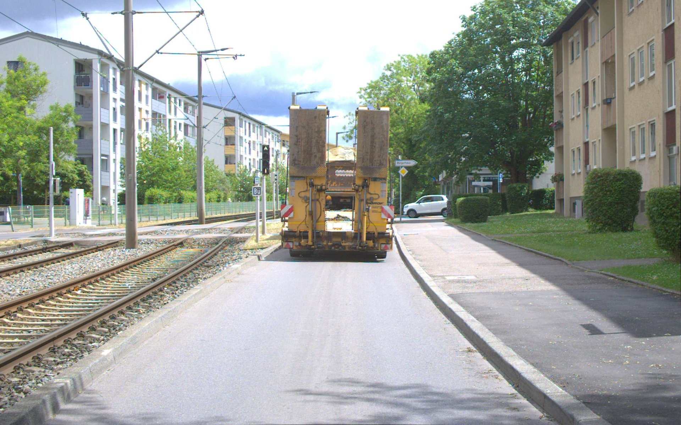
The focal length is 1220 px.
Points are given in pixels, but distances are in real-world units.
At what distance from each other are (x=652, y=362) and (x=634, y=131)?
38093mm

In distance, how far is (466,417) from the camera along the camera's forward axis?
8170mm

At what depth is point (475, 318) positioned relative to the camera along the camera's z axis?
13708mm

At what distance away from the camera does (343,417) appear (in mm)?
8086

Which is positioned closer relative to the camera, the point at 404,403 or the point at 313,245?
the point at 404,403

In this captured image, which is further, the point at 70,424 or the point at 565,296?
the point at 565,296

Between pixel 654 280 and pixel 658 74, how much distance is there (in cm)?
2645

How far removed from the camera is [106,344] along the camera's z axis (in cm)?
1179

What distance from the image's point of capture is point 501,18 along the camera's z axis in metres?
70.0

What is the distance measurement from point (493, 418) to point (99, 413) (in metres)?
2.64

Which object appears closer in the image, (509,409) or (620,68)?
(509,409)

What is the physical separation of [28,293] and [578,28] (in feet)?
146

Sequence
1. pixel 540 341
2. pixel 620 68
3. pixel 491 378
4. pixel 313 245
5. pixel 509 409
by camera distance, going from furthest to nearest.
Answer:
pixel 620 68 → pixel 313 245 → pixel 540 341 → pixel 491 378 → pixel 509 409

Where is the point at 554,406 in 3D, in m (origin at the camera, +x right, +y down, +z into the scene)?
(1.49, 1.35, 8.36)

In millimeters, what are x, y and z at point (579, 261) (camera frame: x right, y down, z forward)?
(4634, 1021, 23372)

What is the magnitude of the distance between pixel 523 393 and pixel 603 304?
231 inches

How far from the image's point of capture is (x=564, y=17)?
224 ft

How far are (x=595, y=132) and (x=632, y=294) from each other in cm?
4219

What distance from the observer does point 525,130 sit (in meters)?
71.4

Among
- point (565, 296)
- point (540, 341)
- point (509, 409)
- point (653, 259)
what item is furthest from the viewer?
point (653, 259)

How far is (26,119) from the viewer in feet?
195

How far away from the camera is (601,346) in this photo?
436 inches

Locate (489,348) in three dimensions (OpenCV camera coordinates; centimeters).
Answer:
(147, 135, 1180)
